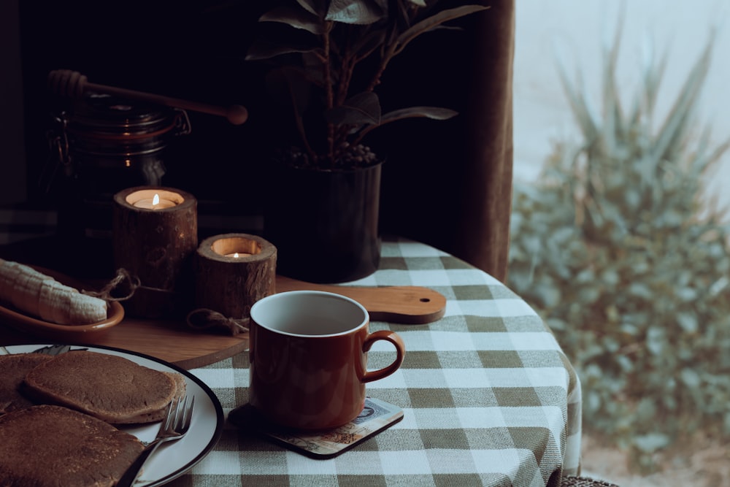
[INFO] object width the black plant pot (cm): 10.1
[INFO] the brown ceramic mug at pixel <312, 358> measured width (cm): 9.1
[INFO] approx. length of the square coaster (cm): 12.0
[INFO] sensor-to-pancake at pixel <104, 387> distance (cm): 89.4
